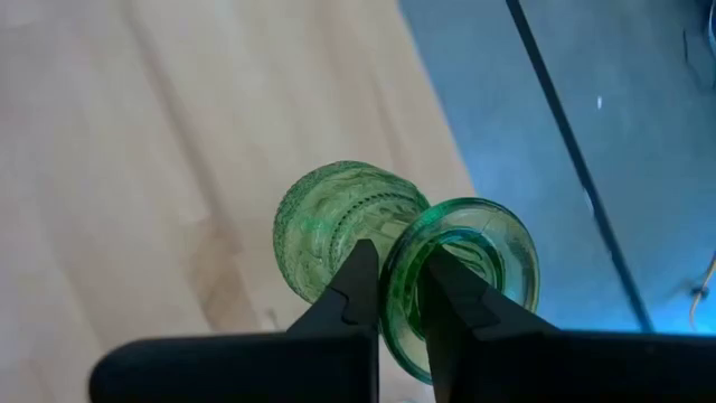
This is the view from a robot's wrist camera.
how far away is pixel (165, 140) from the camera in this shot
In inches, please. 15 in
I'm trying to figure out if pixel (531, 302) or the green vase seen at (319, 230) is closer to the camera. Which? pixel (531, 302)
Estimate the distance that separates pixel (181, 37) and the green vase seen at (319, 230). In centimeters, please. 20 cm
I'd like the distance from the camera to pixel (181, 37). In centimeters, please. 25 cm
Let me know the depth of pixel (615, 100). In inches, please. 72 in
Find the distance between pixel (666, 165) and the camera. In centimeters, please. 190 cm
